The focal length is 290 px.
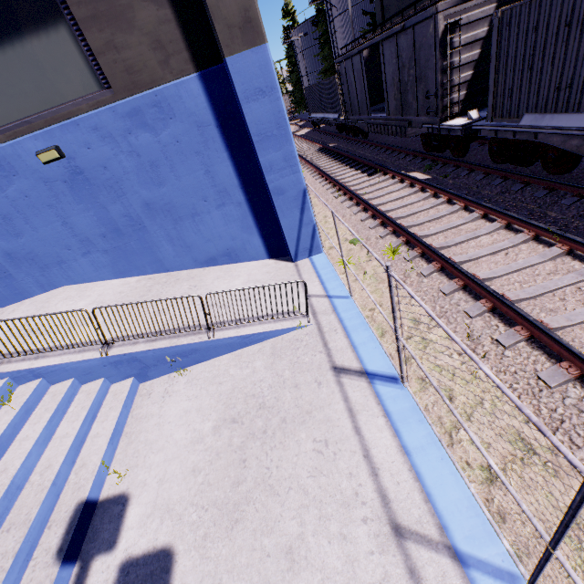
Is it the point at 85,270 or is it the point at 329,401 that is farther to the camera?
the point at 85,270

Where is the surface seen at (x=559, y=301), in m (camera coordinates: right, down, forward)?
(4.44, 0.16, 4.84)

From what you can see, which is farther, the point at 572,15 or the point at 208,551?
the point at 572,15

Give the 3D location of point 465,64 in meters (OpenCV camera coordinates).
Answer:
(5.93, -7.77, 9.97)

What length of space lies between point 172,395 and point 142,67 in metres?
6.99

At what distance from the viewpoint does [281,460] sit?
410 cm

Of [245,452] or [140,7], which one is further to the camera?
[140,7]

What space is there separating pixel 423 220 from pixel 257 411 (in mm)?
6806

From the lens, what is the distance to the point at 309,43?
4431cm

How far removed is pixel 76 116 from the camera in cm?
658

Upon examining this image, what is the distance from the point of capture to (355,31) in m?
28.5

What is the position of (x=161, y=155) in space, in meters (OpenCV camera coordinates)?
(-3.22, -3.38, 7.23)

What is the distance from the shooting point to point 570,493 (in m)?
3.01

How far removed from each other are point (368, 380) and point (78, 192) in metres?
8.15

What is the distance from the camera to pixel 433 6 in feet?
29.9

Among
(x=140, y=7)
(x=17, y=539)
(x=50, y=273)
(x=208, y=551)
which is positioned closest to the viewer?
(x=208, y=551)

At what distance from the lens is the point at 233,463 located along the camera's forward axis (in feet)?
14.0

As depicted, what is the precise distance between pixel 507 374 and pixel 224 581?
14.5 feet

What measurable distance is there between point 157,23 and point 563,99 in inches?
363

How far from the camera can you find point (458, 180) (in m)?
10.2

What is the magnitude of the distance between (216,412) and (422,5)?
15.6 meters

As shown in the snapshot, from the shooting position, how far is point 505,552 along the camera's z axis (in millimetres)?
2775

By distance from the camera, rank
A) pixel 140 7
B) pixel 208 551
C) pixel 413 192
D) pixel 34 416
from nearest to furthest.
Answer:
1. pixel 208 551
2. pixel 34 416
3. pixel 140 7
4. pixel 413 192
